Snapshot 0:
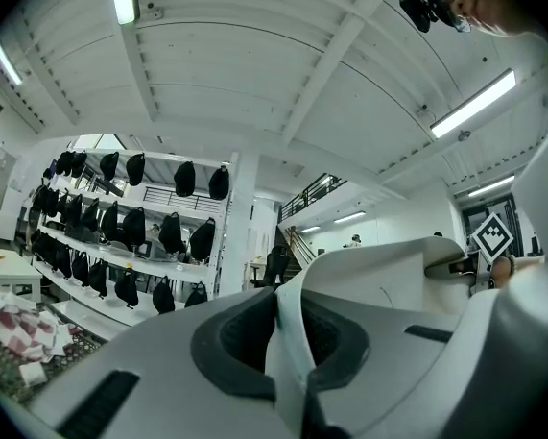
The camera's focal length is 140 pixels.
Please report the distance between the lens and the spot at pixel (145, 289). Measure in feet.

About 5.7 ft.

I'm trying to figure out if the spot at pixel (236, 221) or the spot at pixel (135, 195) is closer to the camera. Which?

The spot at pixel (236, 221).

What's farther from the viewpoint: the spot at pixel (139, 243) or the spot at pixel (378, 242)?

The spot at pixel (378, 242).

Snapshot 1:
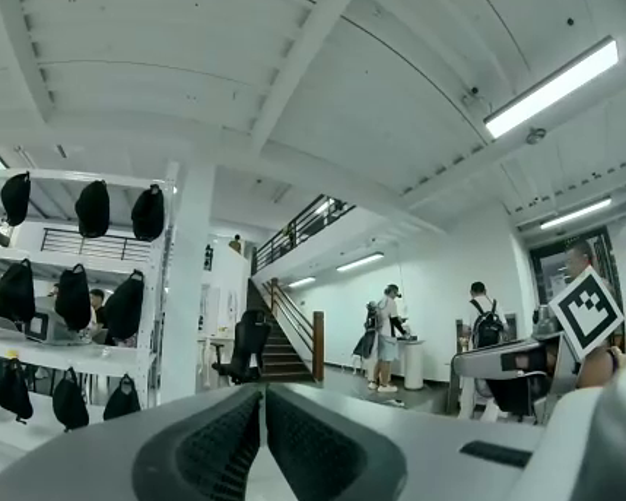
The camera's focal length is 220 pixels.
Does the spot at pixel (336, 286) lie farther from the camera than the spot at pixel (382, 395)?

Yes.

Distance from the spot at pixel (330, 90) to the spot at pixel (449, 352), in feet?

About 12.1 ft.

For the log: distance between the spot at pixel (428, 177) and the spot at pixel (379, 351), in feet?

About 7.7 ft.

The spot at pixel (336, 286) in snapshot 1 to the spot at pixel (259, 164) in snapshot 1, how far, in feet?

About 13.4 ft.

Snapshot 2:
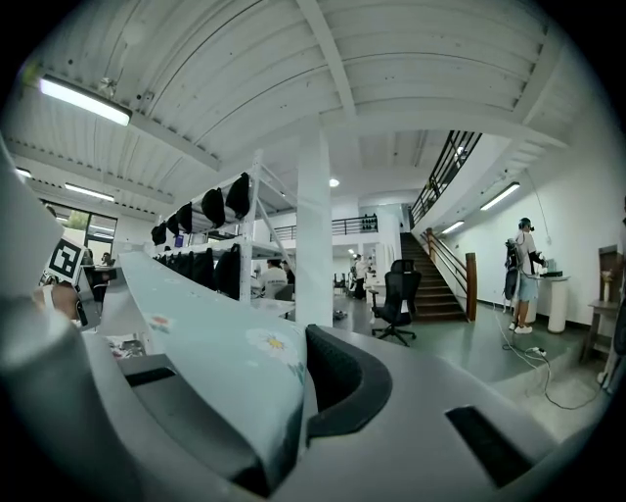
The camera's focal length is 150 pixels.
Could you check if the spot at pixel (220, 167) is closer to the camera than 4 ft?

No.

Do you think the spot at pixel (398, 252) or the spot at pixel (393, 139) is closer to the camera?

The spot at pixel (398, 252).

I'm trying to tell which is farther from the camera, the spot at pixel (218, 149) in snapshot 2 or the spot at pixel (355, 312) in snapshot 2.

The spot at pixel (355, 312) in snapshot 2.

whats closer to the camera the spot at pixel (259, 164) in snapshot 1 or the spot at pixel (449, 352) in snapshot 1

The spot at pixel (259, 164) in snapshot 1.

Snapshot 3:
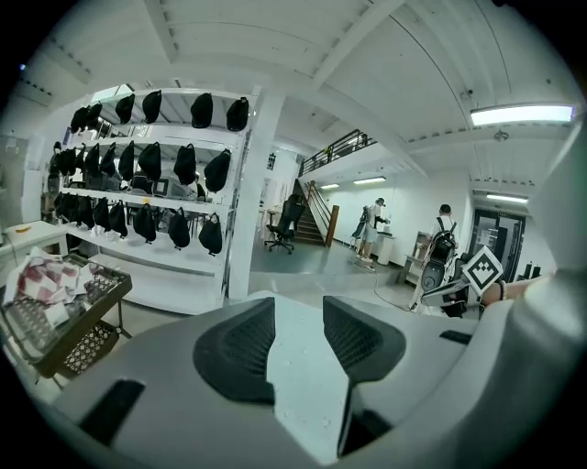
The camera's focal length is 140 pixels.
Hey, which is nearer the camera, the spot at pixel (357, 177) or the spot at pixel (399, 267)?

The spot at pixel (399, 267).

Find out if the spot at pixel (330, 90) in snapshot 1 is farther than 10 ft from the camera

No.

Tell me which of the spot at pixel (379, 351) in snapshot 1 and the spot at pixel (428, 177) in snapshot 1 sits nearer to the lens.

The spot at pixel (428, 177) in snapshot 1.

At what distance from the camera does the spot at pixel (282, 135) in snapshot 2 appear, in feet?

About 4.5 ft.

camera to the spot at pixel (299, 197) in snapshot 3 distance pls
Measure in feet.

About 8.1 ft.

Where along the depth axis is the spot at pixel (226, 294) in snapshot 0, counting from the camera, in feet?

About 4.1 ft.

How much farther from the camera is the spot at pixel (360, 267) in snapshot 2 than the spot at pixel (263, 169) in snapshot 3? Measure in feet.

12.0 ft.

